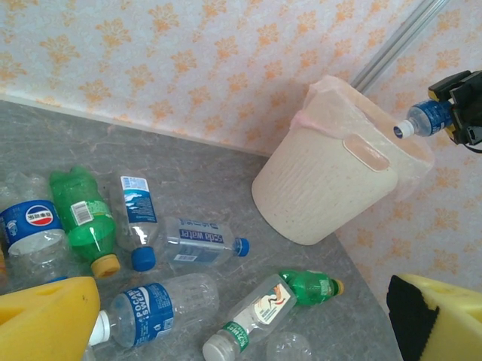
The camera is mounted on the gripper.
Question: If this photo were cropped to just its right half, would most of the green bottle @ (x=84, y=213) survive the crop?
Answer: no

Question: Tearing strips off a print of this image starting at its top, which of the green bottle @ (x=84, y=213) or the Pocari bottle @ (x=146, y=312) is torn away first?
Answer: the green bottle

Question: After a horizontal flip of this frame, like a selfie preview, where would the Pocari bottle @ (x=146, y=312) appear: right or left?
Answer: right

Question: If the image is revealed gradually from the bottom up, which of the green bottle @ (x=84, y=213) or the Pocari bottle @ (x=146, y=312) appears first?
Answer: the Pocari bottle

